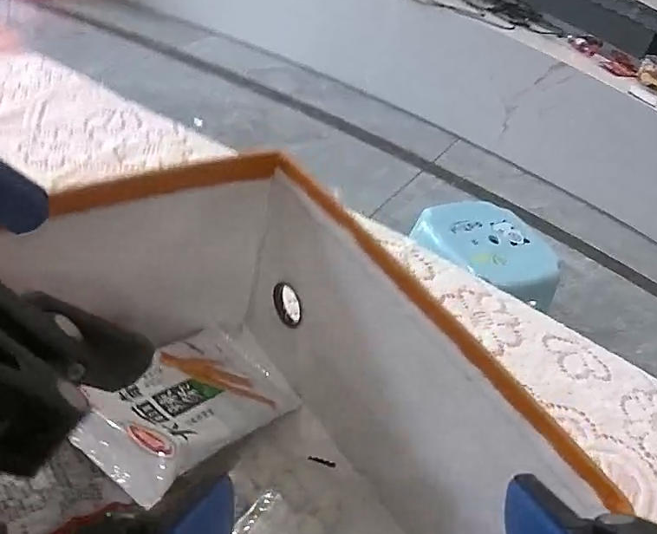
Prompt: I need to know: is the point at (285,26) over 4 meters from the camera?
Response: Nope.

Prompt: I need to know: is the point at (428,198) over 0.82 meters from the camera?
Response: Yep.

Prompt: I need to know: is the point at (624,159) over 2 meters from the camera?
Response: Nope.

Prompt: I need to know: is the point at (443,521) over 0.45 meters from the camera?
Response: Nope.

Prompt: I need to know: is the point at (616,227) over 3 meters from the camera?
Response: Nope.

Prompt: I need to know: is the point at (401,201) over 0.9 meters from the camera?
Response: Yep.

